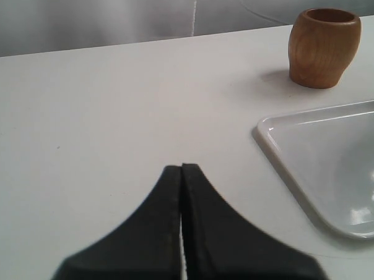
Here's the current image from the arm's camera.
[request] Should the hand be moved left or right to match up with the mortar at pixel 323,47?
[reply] right
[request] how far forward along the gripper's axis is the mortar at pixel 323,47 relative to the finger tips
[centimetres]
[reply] 31.4
